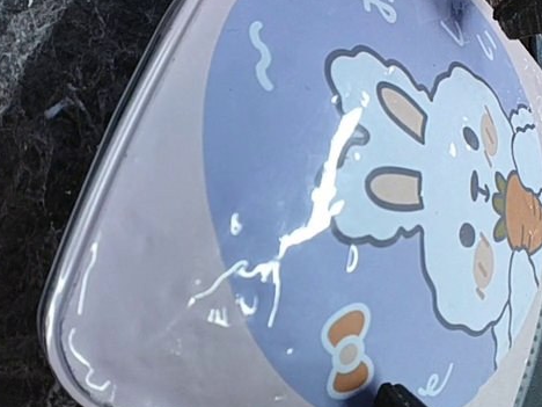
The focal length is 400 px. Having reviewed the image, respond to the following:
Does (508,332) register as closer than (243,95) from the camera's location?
No

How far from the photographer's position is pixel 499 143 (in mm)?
135

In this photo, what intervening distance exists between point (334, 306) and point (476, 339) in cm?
6.7

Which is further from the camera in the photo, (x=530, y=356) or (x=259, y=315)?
(x=530, y=356)

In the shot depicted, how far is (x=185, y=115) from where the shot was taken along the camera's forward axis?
0.079 metres

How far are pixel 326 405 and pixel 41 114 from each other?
128mm

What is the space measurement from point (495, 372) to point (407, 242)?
0.077 m

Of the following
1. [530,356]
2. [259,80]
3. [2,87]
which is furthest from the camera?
[530,356]

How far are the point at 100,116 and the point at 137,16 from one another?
0.044 m

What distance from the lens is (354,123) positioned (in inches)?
3.87

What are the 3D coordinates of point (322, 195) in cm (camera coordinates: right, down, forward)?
(1.2, -0.2, 9.2)

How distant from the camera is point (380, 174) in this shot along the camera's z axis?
0.101 meters

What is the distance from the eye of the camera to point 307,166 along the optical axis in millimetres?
91

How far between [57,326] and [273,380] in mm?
48

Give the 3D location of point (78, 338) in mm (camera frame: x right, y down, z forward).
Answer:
(-36, 25, 65)

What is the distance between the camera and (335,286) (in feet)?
0.302

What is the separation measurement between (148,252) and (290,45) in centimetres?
5.9

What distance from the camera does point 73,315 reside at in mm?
65

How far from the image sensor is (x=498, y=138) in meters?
0.135

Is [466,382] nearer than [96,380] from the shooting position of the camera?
No

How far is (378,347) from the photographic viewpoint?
98mm

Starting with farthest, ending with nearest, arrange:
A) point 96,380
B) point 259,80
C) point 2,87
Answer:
point 2,87 → point 259,80 → point 96,380

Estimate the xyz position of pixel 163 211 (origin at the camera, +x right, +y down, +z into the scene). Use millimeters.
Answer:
(-21, 2, 75)
